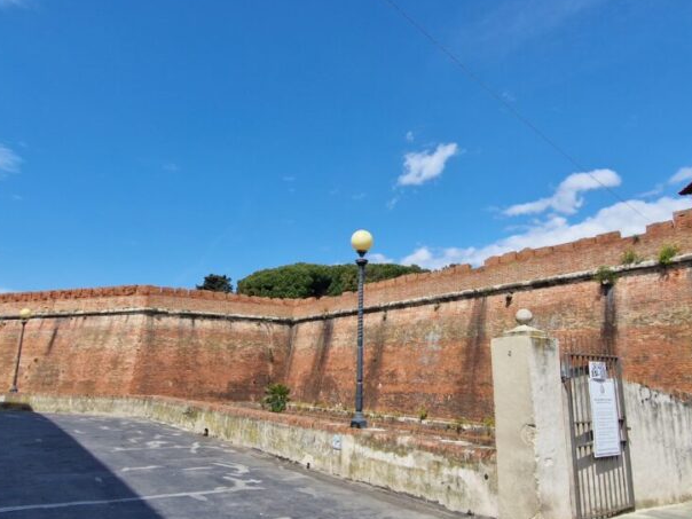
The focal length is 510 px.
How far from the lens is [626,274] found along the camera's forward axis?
50.5 feet

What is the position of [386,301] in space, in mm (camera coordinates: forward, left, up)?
(24172, -1940, -2002)

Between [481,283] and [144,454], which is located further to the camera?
[481,283]

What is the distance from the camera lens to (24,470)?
8593mm

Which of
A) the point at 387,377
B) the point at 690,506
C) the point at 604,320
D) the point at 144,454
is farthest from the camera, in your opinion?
the point at 387,377

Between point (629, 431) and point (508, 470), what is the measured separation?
2114mm

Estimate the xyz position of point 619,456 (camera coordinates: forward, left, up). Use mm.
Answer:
(6555, -3522, -2538)

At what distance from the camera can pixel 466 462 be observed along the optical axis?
6.54 meters

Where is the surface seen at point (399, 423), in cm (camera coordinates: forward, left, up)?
(2099, -219, -666)

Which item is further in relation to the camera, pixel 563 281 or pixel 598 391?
pixel 563 281

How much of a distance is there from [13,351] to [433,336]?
2404 centimetres

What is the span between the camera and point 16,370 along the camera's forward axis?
2684 cm

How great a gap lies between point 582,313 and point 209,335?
19343 mm

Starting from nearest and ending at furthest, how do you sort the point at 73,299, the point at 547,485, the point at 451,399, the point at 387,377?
the point at 547,485 → the point at 451,399 → the point at 387,377 → the point at 73,299

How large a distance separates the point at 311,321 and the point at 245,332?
3.73 m

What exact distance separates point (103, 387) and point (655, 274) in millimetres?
25115

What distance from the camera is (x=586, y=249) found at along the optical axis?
54.7 ft

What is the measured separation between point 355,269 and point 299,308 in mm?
19700

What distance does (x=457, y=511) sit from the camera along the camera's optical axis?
6.42 m

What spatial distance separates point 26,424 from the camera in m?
15.4

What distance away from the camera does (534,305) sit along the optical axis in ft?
58.2

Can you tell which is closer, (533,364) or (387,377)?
(533,364)

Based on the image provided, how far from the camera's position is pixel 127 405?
19.9m
